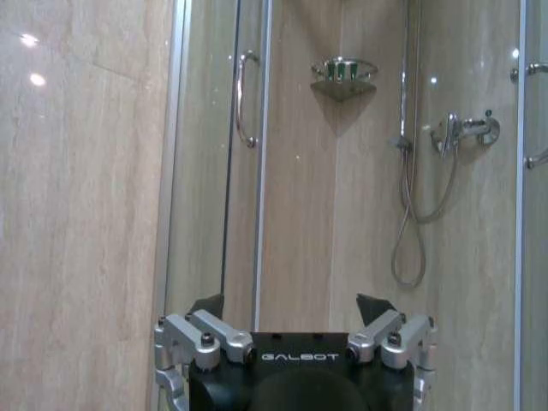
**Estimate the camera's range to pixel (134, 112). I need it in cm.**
83.8 cm

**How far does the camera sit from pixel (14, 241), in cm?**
67.5 cm

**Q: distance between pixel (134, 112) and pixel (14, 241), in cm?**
38.4 cm

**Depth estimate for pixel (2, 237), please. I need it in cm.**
66.3 cm

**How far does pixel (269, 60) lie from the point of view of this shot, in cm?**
59.3 cm

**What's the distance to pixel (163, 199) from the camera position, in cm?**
87.4 cm

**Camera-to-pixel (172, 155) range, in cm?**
87.8 cm

